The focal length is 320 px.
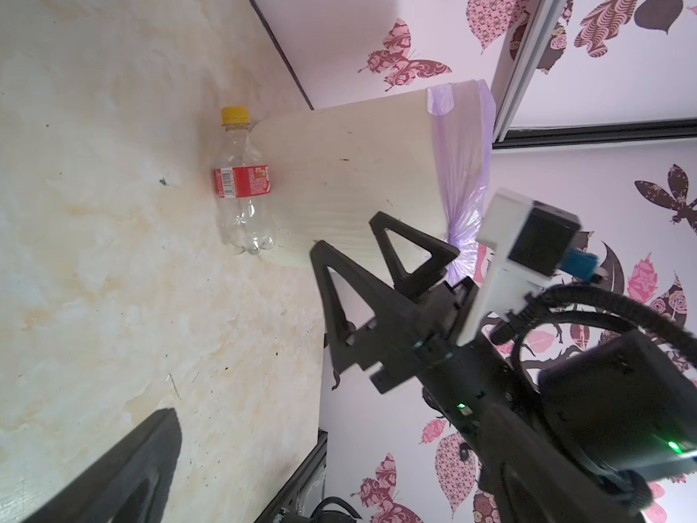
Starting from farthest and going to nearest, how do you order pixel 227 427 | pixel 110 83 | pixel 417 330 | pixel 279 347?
pixel 279 347
pixel 227 427
pixel 110 83
pixel 417 330

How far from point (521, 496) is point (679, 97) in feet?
3.085

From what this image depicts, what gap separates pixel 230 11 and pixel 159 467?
1.553 ft

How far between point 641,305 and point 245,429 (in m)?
0.459

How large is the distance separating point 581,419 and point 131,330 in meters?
0.326

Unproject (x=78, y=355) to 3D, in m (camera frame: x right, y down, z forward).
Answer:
(-0.198, 0.064, 0.224)

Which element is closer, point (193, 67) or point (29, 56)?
point (29, 56)

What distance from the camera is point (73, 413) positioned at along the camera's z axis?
222 millimetres

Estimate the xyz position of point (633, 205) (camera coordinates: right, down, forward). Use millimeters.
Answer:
(655, -122, 775)

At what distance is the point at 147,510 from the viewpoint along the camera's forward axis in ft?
0.265

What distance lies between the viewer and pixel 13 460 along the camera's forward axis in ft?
0.621

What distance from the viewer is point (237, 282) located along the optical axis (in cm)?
42.3

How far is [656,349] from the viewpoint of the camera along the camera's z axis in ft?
0.620

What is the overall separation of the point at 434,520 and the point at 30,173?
37.05 inches

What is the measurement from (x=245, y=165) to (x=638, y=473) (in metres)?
0.381

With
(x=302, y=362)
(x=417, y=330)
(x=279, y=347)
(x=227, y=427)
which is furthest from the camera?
(x=302, y=362)

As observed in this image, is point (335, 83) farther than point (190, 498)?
Yes

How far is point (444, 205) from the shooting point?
0.346 meters

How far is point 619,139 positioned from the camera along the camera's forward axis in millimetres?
784

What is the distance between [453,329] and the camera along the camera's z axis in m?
0.201

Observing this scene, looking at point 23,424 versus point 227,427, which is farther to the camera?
point 227,427

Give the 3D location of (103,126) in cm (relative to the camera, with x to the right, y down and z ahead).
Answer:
(-19.1, -9.8, 23.1)

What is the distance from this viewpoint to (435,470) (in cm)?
79.4
